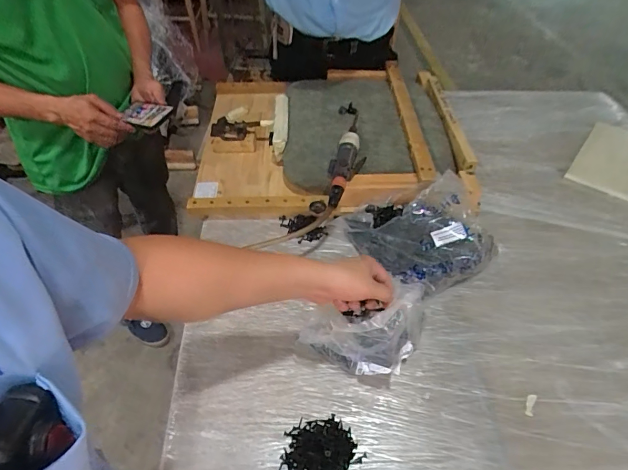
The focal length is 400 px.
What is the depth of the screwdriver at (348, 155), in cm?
88.6
